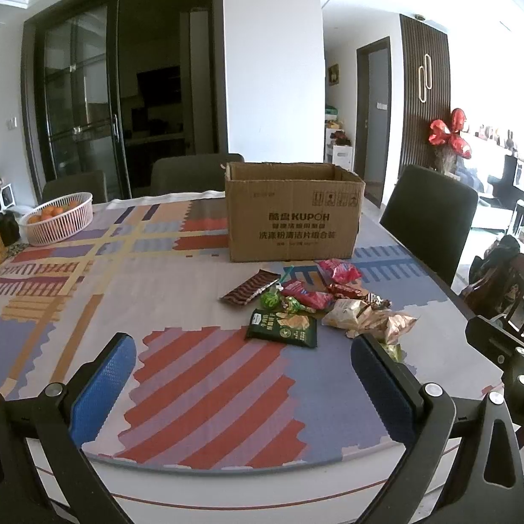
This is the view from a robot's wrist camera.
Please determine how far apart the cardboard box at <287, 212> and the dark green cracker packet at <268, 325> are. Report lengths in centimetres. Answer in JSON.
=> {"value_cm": 18.8}
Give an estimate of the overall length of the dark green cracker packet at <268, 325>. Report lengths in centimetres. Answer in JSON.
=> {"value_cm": 8.6}
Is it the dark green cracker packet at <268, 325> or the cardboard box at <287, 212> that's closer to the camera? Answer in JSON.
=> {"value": "dark green cracker packet"}
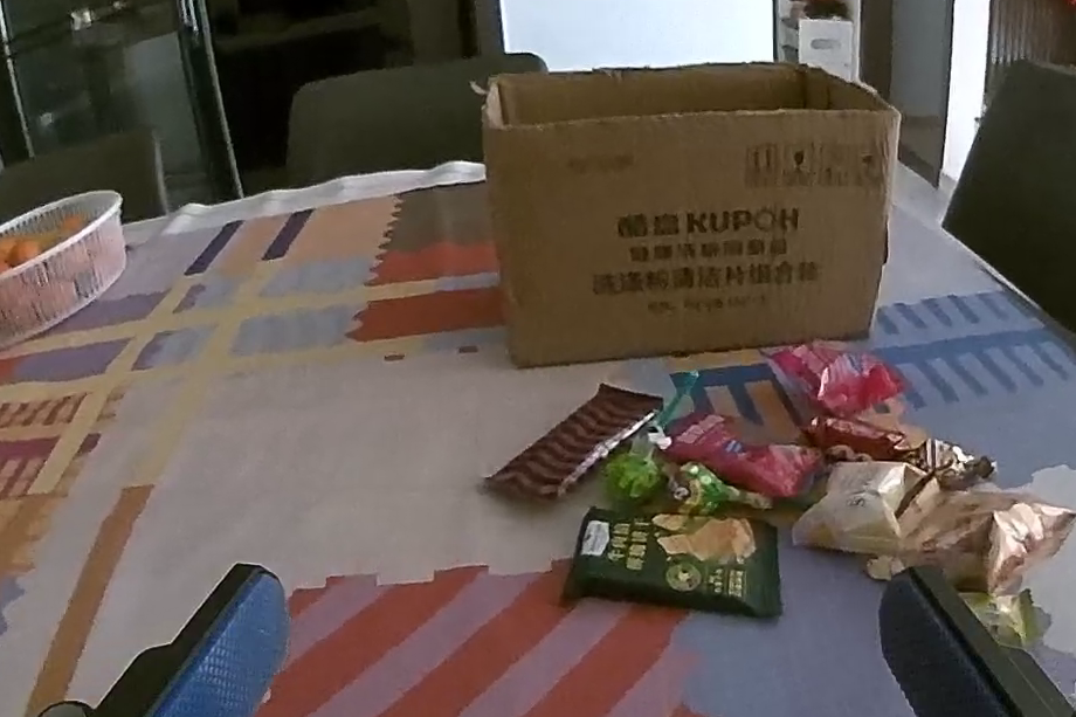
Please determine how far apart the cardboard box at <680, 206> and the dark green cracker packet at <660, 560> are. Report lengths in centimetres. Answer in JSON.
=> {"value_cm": 19.2}
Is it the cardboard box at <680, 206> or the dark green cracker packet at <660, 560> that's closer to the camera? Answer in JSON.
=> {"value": "dark green cracker packet"}
